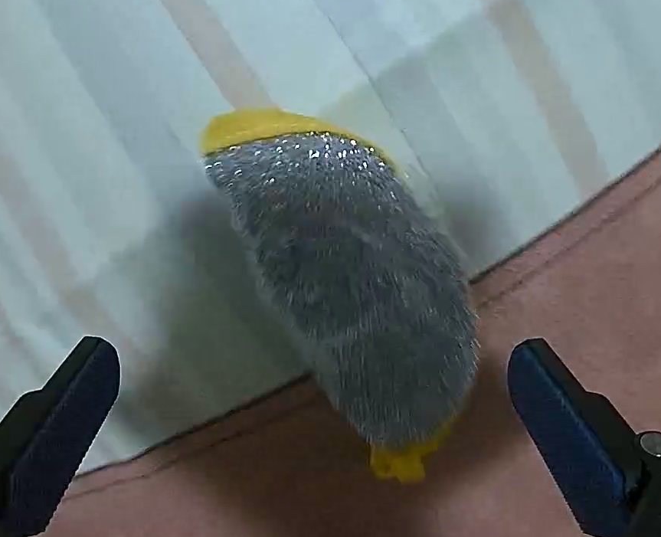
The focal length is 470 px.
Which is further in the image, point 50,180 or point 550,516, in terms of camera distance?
point 550,516

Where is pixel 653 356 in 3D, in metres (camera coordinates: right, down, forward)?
(0.154, 0.048, 0.185)

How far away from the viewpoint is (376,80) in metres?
0.144

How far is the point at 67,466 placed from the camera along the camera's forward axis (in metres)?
0.079

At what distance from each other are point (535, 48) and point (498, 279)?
0.279 ft

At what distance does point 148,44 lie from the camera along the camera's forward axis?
0.139 m

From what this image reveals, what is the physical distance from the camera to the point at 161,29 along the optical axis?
138mm

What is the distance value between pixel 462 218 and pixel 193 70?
10.6 centimetres

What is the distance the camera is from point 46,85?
143 millimetres

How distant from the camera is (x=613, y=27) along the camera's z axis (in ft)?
0.443

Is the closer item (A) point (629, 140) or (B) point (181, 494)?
(A) point (629, 140)

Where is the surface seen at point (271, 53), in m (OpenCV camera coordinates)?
(-0.019, -0.070, 0.141)

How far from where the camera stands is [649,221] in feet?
0.528

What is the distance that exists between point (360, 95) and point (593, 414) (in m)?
0.116

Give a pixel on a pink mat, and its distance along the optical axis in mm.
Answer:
(469, 490), 208 mm

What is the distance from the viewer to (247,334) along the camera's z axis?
0.177 m

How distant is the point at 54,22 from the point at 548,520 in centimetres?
33.9

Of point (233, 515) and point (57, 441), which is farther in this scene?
point (233, 515)
